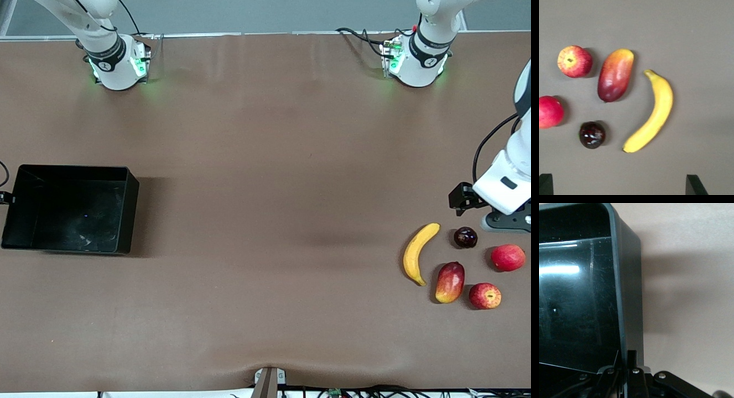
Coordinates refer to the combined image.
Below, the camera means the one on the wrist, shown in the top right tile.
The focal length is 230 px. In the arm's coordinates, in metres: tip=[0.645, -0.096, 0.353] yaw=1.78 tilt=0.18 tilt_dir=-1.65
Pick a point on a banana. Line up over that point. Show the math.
Banana: at (653, 113)
Going straight down, the gripper lands at: (654, 124)
Offset right in the image: about -0.002 m
Offset up in the image: about 0.023 m
Image right, in the arm's axes = (cos(yaw), sin(yaw)) = (cos(1.78), sin(1.78)) = (-0.208, 0.978)
Image up, in the arm's axes = (-sin(yaw), cos(yaw)) = (-0.978, -0.208)
Move = offset right * image right + offset up * image up = -0.002 * (-0.208, 0.978) + 0.023 * (-0.978, -0.208) = (-0.022, -0.007) m
Target = tip + move = (0.645, -0.096) + (-0.022, -0.007) = (0.623, -0.103) m
Length of the move = sqrt((-0.022)^2 + (-0.007)^2) = 0.023 m
Lined up to begin with (within 0.02 m)? 0.023 >= 0.02, so no
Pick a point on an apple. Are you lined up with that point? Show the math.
Apple: at (574, 61)
Going straight down, the gripper lands at: (654, 124)
Offset right in the image: about -0.163 m
Offset up in the image: about 0.135 m
Image right, in the arm's axes = (cos(yaw), sin(yaw)) = (cos(1.78), sin(1.78)) = (-0.208, 0.978)
Image up, in the arm's axes = (-sin(yaw), cos(yaw)) = (-0.978, -0.208)
Move = offset right * image right + offset up * image up = -0.163 * (-0.208, 0.978) + 0.135 * (-0.978, -0.208) = (-0.098, -0.187) m
Target = tip + move = (0.645, -0.096) + (-0.098, -0.187) = (0.547, -0.283) m
Length of the move = sqrt((-0.098)^2 + (-0.187)^2) = 0.211 m
Lined up (within 0.02 m)? 0.211 >= 0.02, so no
